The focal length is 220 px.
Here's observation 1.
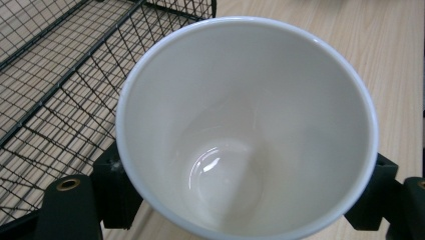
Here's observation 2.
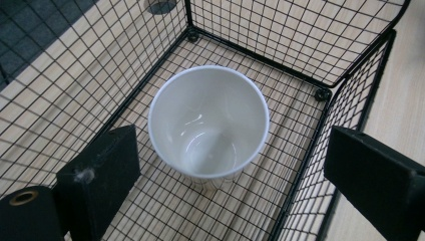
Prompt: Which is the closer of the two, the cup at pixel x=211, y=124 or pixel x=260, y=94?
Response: pixel x=260, y=94

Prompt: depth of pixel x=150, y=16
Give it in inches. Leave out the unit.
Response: 12.6

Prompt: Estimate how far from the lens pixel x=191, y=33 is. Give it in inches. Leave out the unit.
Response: 11.6

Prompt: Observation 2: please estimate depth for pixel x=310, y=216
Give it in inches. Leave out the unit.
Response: 8.2

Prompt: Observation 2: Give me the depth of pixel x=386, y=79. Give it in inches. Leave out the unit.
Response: 10.7

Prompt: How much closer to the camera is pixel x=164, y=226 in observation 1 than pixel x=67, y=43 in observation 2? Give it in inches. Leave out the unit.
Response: 4.6

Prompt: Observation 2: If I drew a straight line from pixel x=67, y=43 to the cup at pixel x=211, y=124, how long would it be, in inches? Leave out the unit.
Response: 9.1

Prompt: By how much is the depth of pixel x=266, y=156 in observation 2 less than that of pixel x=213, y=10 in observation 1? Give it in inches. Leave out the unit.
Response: 1.5

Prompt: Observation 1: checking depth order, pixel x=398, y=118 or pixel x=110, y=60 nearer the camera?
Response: pixel x=398, y=118

